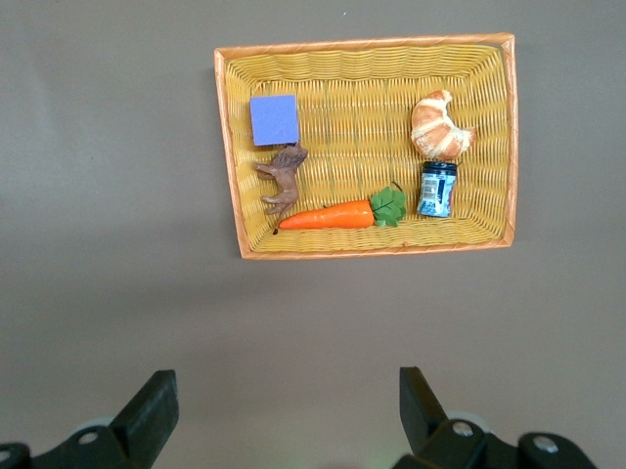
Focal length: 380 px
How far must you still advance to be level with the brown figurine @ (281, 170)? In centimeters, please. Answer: 40.1cm
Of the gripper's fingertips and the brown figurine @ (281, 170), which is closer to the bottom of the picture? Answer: The gripper's fingertips
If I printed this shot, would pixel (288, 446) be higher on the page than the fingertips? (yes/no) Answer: No
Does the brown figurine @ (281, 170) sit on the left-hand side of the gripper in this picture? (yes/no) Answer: Yes
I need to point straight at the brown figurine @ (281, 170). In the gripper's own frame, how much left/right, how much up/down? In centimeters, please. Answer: 3.5cm left, then 10.9cm up
